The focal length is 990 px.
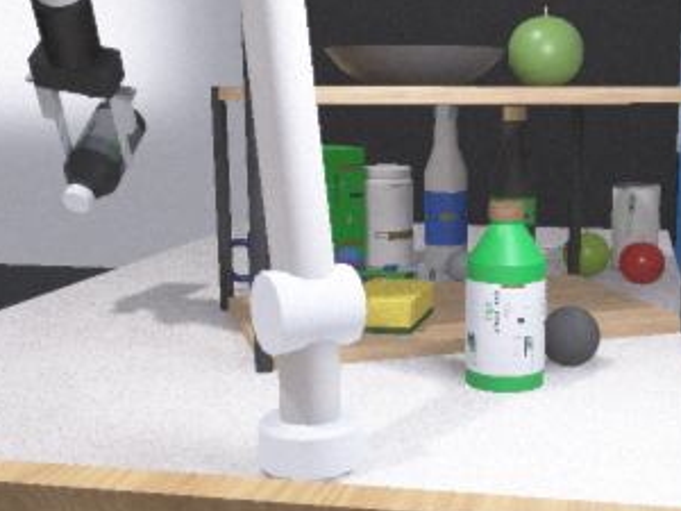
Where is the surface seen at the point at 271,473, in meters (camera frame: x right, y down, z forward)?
(-0.045, 0.144, 0.663)

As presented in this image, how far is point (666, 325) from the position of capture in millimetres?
1010

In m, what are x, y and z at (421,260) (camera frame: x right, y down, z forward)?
(0.122, 0.007, 1.487)

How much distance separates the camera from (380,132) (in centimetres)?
187.0

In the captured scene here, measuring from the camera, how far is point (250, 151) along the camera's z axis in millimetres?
879

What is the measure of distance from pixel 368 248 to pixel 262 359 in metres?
0.52

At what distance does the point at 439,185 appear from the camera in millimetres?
1350

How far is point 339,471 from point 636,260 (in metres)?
0.71

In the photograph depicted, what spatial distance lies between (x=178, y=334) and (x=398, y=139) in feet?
2.94

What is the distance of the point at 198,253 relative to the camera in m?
1.58

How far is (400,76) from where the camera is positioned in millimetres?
975

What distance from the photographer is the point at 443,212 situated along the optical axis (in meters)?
1.35

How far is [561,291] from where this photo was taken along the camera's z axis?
1.17 meters

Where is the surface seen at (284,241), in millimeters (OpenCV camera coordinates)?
(-35, -9, 652)

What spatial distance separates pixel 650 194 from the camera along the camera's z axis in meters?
1.33
